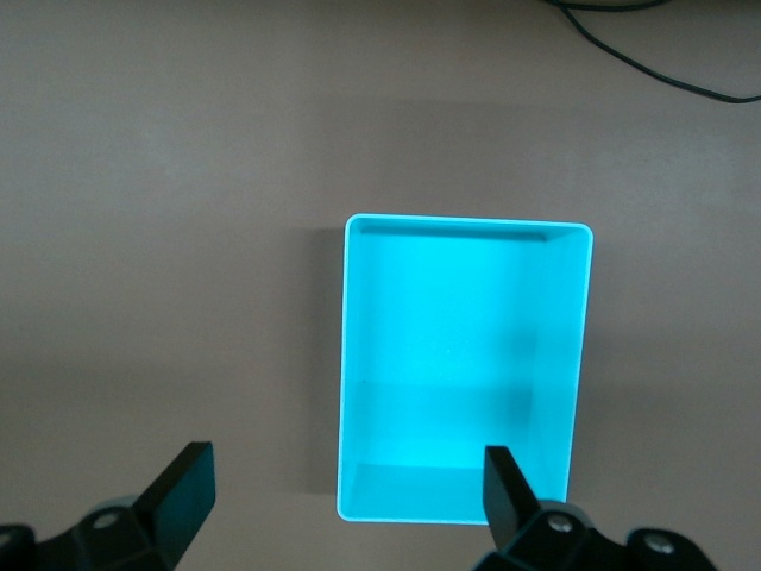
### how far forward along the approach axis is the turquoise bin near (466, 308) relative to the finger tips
0.393 m.

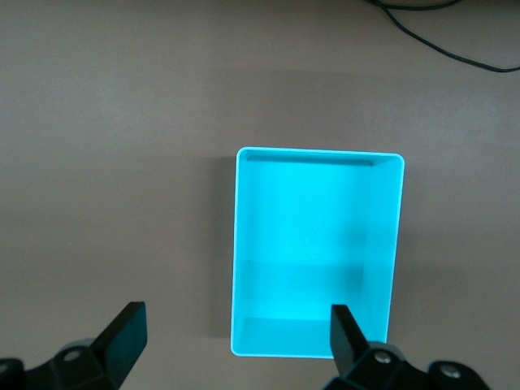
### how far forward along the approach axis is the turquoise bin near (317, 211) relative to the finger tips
0.396 m.

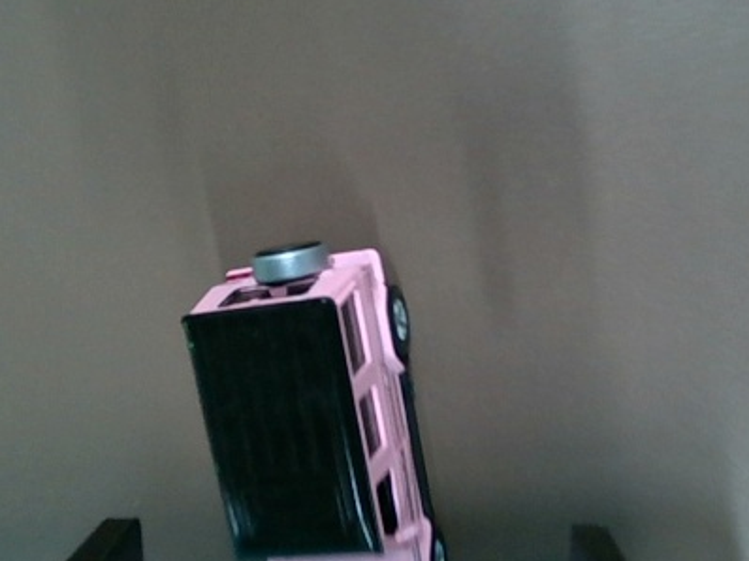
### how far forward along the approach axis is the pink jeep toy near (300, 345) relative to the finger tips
0.015 m.

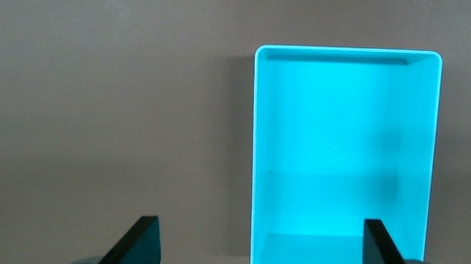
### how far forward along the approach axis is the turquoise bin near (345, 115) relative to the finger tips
0.392 m.

